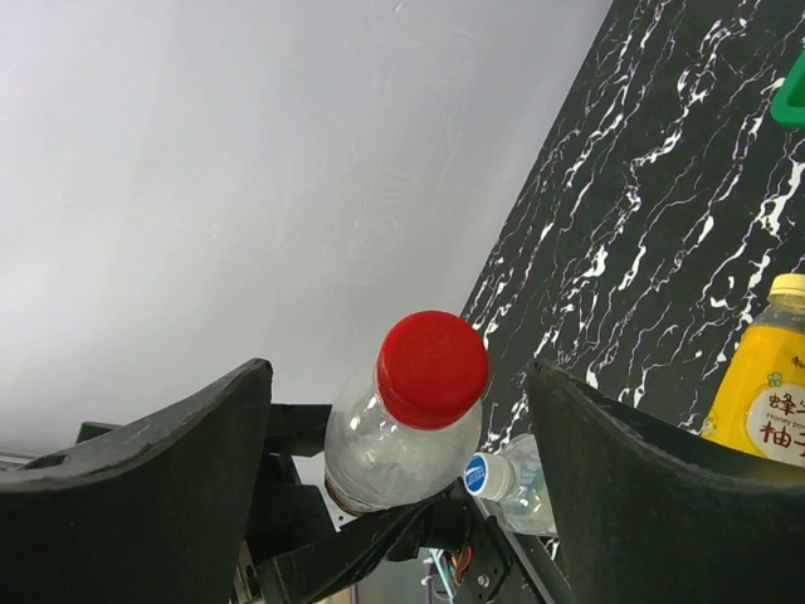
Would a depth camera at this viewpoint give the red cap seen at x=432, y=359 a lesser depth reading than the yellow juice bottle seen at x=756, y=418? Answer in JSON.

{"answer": "yes"}

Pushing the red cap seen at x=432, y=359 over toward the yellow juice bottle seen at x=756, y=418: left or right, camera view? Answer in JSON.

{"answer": "right"}

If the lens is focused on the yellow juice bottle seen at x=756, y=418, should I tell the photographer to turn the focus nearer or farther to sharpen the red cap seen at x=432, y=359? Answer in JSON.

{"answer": "nearer"}

